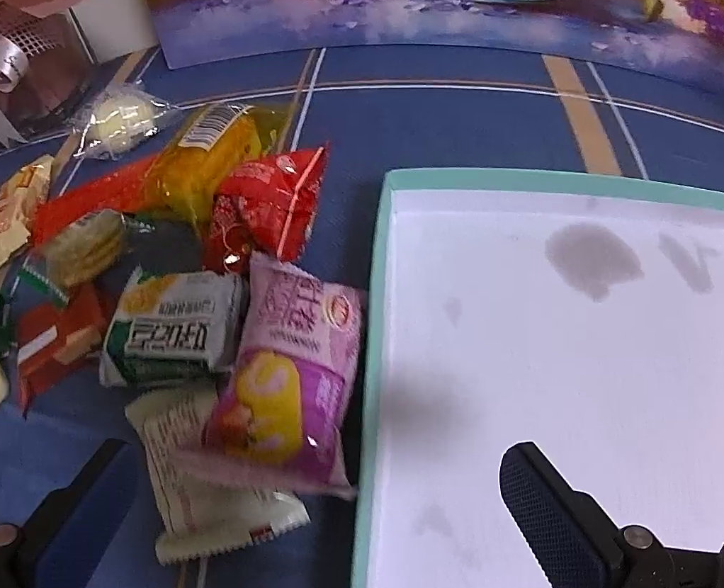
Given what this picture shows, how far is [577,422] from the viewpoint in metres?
0.170

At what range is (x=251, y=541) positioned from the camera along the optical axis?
0.499ft

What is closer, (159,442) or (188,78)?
(159,442)

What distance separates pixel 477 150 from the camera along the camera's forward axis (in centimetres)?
26.0

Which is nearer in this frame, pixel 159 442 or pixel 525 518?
pixel 525 518

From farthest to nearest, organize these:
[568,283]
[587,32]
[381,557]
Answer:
[587,32], [568,283], [381,557]

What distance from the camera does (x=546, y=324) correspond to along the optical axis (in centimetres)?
19.5

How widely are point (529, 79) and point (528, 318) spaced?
0.705 feet

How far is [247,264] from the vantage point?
0.219 m

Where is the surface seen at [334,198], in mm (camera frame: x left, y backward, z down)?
(16, -250, -55)

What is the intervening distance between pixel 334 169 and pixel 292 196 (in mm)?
75

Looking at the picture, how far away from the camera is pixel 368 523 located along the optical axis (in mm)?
138

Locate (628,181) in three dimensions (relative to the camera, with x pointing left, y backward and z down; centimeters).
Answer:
(-14.6, -20.1, -6.2)

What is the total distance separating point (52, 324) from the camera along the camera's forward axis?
0.197 metres

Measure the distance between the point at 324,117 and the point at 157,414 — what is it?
0.729 feet

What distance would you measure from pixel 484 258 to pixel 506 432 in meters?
0.087

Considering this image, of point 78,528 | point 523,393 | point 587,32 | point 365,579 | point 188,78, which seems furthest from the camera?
point 188,78

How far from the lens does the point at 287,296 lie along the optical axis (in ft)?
0.570

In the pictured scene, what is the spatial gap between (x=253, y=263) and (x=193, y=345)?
48 millimetres

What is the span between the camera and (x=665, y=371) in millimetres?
176

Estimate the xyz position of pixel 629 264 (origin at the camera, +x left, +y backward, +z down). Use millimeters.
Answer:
(-147, -206, -17)

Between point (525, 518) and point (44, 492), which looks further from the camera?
point (44, 492)

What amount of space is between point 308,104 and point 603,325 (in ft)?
0.808
